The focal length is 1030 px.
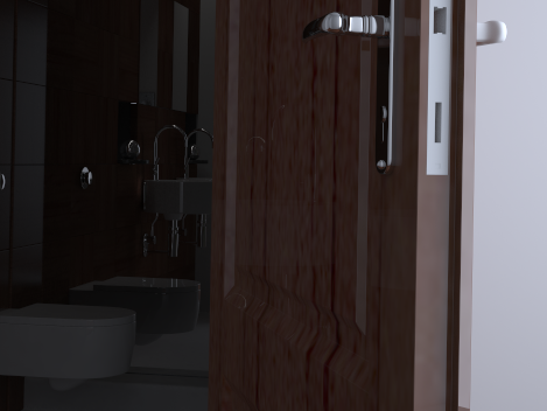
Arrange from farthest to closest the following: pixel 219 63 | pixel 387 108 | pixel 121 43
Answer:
pixel 121 43, pixel 219 63, pixel 387 108

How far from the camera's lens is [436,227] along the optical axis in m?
0.68

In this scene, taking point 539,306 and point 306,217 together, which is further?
point 539,306

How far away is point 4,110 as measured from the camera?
12.5 feet

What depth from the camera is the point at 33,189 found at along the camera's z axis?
4094mm

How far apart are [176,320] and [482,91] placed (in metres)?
2.95

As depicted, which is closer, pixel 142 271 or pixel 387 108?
pixel 387 108

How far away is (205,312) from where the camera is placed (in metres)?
4.10

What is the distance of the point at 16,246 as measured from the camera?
3.96m

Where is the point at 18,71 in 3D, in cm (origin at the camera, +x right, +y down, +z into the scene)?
(-97, -51, 391)

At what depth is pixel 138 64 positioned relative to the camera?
13.5 ft

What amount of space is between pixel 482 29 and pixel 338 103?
0.51 ft

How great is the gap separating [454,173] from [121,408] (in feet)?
11.5

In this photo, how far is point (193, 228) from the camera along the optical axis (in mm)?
4100

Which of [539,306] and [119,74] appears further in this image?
[119,74]

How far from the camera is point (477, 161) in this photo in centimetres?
132

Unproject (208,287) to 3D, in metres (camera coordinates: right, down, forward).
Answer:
(-0.26, 0.32, 4.10)

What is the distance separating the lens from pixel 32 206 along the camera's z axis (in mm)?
4086

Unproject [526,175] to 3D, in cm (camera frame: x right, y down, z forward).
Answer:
(32, -4, 131)

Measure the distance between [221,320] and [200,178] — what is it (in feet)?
9.33

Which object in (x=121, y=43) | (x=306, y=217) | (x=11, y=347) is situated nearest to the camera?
(x=306, y=217)

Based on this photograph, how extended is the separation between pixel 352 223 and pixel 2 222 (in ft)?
10.6

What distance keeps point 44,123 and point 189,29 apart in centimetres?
70
